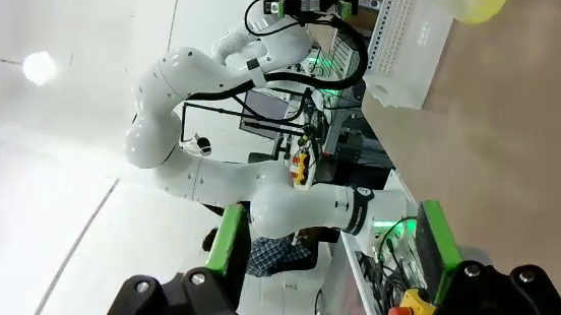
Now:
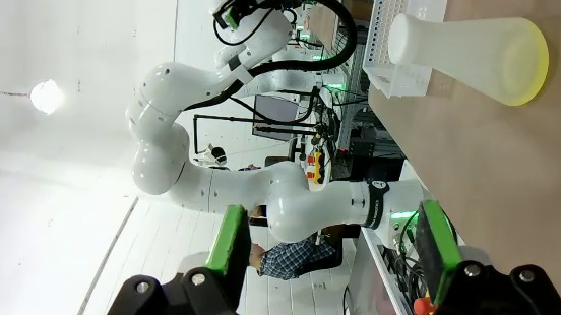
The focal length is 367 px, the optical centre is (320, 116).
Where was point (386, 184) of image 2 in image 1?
[371, 191]
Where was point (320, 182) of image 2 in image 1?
[303, 183]
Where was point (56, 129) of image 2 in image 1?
[44, 101]
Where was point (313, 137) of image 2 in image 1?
[300, 138]
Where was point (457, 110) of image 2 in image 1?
[451, 126]
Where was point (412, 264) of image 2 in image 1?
[389, 273]
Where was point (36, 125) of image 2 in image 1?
[25, 95]
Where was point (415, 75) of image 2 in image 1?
[412, 88]
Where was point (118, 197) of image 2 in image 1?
[99, 176]
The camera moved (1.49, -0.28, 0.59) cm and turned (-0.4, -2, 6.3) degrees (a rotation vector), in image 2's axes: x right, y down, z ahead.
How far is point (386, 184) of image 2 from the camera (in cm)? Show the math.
Match in image 1: (371, 191)
Lens distortion: small
Without the rotation = (371, 191) rotated by (0.4, 2, -6.3) degrees = (392, 182)
Disparity in x = 392 − 386 = 6 px, too small to triangulate
Depth ≈ 91.8 cm
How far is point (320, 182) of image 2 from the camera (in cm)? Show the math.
Match in image 1: (303, 183)
Lens distortion: small
Without the rotation = (303, 183) rotated by (0.4, 2, -6.3) degrees = (323, 181)
Disparity in x = 323 − 320 = 3 px, too small to triangulate
Depth ≈ 212.2 cm
